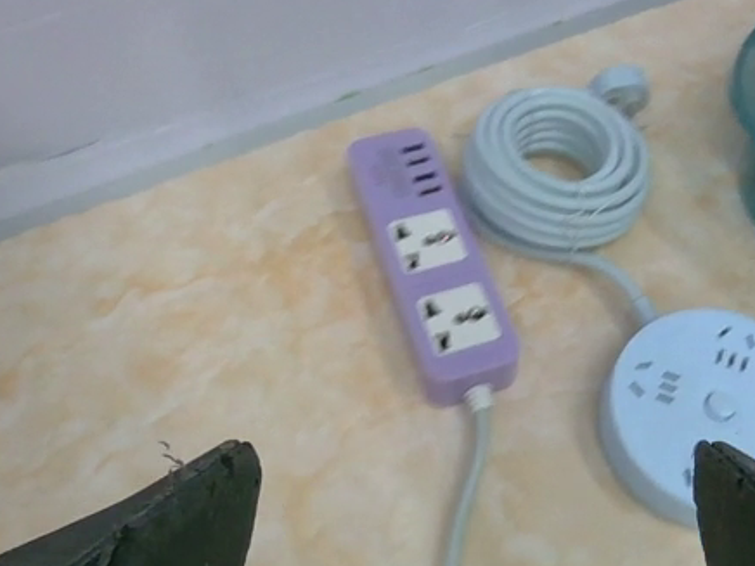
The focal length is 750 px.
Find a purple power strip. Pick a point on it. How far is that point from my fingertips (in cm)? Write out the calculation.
Where the fingertips would meet: pixel (474, 462), depth ≈ 14.9 cm
Purple power strip: pixel (428, 251), depth ≈ 38.9 cm
Ahead = object depth − fingertip depth = 38.9 − 14.9 = 24.0 cm
Right of the fingertips ≈ -2.4 cm
Down from the fingertips ≈ -7.8 cm
Distance = √(ahead² + right² + down²) = √(24.0² + (-2.4)² + (-7.8)²) = 25.3 cm
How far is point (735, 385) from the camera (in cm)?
36.5
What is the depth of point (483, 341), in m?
0.367
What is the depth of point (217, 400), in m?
0.379
